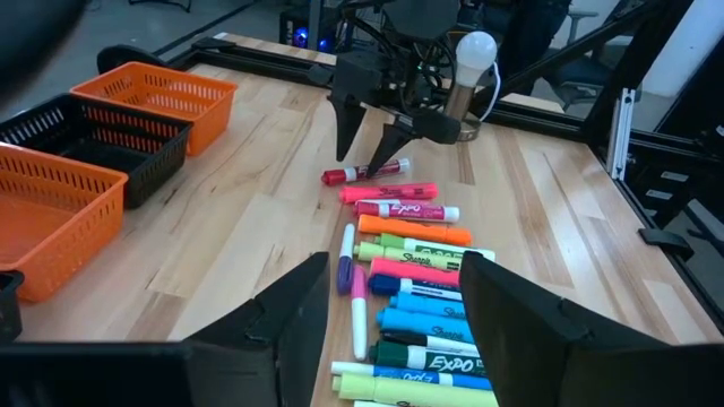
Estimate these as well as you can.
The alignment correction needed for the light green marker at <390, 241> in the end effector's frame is 1.5 cm to the right and 10.2 cm down.
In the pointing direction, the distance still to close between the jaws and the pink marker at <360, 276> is 19.2 cm.
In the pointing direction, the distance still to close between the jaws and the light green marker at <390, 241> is 23.5 cm.
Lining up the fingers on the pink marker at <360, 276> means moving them 1.5 cm to the left and 11.6 cm down.
